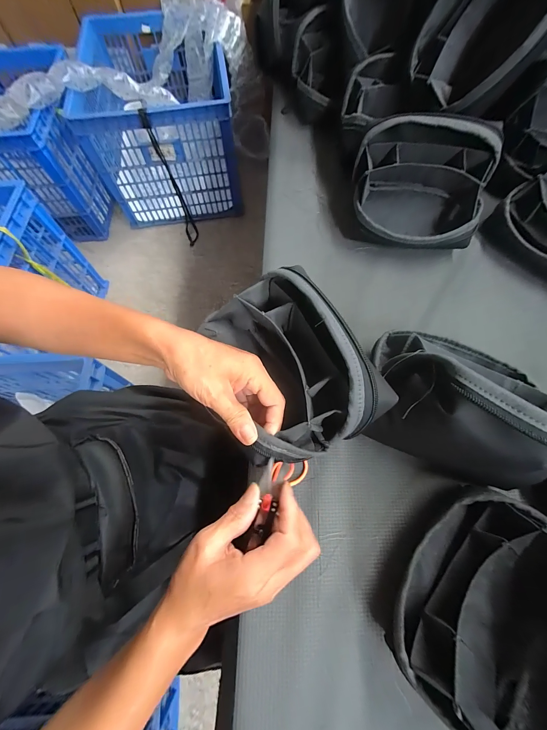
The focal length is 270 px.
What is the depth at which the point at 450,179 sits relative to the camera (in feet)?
1.188

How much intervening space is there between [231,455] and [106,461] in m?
0.163

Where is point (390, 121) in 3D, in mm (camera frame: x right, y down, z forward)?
(139, -289, 320)

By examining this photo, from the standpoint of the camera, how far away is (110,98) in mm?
1350

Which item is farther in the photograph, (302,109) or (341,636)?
(302,109)

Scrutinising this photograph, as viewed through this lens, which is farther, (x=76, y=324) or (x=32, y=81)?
(x=32, y=81)

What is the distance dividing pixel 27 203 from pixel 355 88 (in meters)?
1.201

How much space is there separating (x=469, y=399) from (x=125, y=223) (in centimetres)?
195.3

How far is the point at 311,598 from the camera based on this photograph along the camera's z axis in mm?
250

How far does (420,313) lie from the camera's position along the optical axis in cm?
39.6

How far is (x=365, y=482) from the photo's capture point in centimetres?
28.2

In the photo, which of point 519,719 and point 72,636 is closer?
point 519,719

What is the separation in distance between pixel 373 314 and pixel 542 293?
219 mm

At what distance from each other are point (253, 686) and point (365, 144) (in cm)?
57.3

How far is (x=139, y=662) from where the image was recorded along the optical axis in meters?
0.184

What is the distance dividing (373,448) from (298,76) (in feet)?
2.084

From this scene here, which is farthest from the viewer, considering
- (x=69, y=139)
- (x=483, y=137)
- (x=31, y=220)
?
(x=69, y=139)

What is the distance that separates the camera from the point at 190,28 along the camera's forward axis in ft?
4.718

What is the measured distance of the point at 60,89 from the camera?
47.10 inches

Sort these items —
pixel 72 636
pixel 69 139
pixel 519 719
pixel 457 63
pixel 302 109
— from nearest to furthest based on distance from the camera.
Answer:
pixel 519 719, pixel 72 636, pixel 457 63, pixel 302 109, pixel 69 139

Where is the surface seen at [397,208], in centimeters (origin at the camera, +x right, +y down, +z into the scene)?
(18.4, -23.1, 40.0)

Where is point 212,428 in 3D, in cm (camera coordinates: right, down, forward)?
(-9.4, 9.8, 41.6)

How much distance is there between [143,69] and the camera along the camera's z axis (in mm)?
1813
